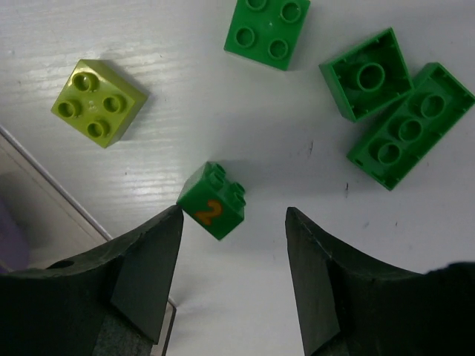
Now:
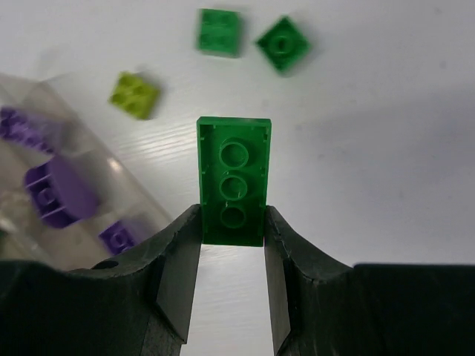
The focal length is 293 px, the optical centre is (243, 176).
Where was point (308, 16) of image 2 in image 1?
[406, 32]
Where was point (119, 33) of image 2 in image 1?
out of view
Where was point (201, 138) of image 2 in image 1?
moved
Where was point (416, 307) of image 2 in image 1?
on the gripper
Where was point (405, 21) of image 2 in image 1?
out of view
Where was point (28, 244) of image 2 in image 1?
out of view
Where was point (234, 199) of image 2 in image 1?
moved
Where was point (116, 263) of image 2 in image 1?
on the gripper
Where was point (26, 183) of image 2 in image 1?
out of view
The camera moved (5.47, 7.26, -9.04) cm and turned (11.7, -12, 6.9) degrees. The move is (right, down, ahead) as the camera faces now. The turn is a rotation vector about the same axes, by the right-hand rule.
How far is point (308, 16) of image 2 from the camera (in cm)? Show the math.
Same point in image 1: (406, 32)
Lens distortion: small
With the camera's turn undone = (406, 32) rotated by (-11.7, 12, -6.9) degrees = (461, 63)
Disparity in x = 461 - 308 = 153 px
Pixels from centre = 461 - 243 = 218 px
Depth = (focal length * move right - pixels from centre * move ahead) / disparity = (293 * 5.47 - 218 * (-9.04)) / 153 = (1602.71 - (-1970.72)) / 153 = 3573.43 / 153 = 23.4 cm
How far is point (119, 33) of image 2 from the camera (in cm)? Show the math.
Same point in image 1: out of view, so can't triangulate
Estimated depth ≈ 25.9 cm
